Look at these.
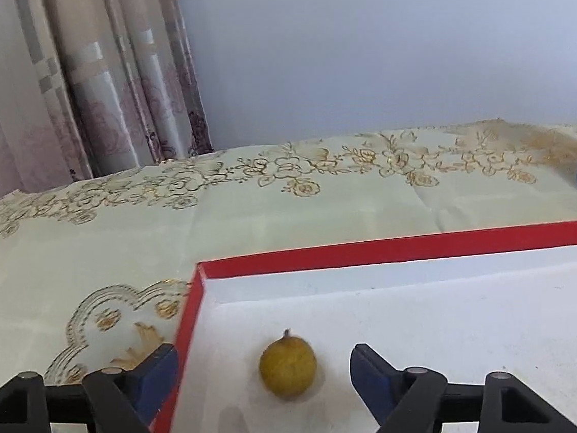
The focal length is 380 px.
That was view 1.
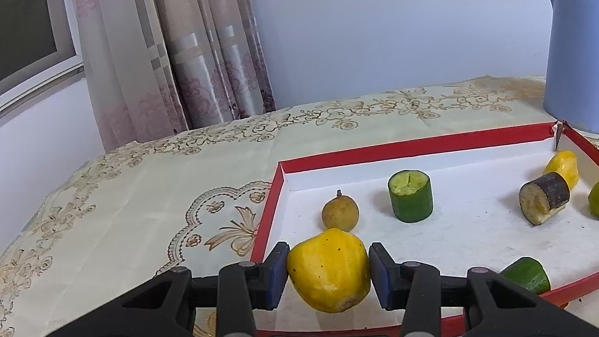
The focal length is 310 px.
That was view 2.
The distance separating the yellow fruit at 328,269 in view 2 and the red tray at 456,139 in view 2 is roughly 22 centimeters.
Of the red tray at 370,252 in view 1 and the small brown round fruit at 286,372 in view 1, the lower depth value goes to the small brown round fruit.
